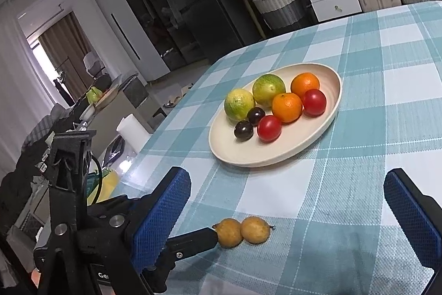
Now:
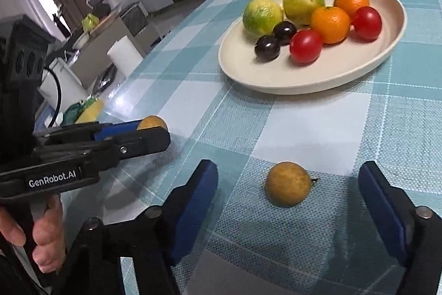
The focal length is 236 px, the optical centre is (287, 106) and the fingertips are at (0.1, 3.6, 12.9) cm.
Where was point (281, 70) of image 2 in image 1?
[254, 147]
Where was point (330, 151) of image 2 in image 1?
[285, 204]
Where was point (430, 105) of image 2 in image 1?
[358, 161]
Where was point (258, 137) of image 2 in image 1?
[239, 198]
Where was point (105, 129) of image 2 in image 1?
[136, 203]
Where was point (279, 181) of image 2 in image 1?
[248, 229]
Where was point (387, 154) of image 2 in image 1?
[323, 202]
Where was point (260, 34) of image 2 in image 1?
[238, 120]
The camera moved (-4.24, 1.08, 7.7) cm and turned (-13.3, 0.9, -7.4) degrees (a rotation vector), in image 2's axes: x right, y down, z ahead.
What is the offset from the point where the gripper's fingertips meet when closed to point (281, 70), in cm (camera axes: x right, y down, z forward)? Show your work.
Match in image 1: (254, 147)
Lens distortion: small
Corrected for the turn = (254, 147) rotated by (13.3, -0.9, 7.4) degrees = (249, 87)
Disparity in x = 249 - 281 = -32 px
Pixels from centre = 249 - 287 = -38 px
Depth = (focal length · move right - pixels from centre · move ahead) / disparity = (236 · (-4.24) - (-38) · 7.7) / (-32) = (-1000.64 - (-292.6)) / (-32) = -708.04 / (-32) = 22.1 cm
Right of the camera = (x - centre x) · depth / focal length = (281 - 287) · 22.1 / 236 = -0.6 cm
Down from the camera = (y - centre y) · depth / focal length = (70 - 106) · 22.1 / 236 = -3.4 cm
From the fingertips = (right, down, depth) - fingertips = (-0.6, -3.4, 22.1) - (0.1, 3.6, 12.9) = (-0.7, -7.0, 9.2) cm
Between the fingers? no
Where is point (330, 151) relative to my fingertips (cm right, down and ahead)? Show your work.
Match in image 1: (285, 204)
Lens distortion: small
Corrected for the turn = (285, 204) rotated by (13.3, -0.9, 7.4) degrees = (273, 143)
Disparity in x = 273 - 330 = -57 px
Pixels from centre = 273 - 287 = -14 px
Depth = (focal length · move right - pixels from centre · move ahead) / disparity = (236 · (-4.24) - (-14) · 7.7) / (-57) = (-1000.64 - (-107.8)) / (-57) = -892.84 / (-57) = 15.7 cm
Right of the camera = (x - centre x) · depth / focal length = (330 - 287) · 15.7 / 236 = 2.9 cm
Down from the camera = (y - centre y) · depth / focal length = (151 - 106) · 15.7 / 236 = 3.0 cm
From the fingertips = (right, down, depth) - fingertips = (2.9, 3.0, 15.7) - (0.1, 3.6, 12.9) = (2.8, -0.6, 2.8) cm
Between the fingers? no
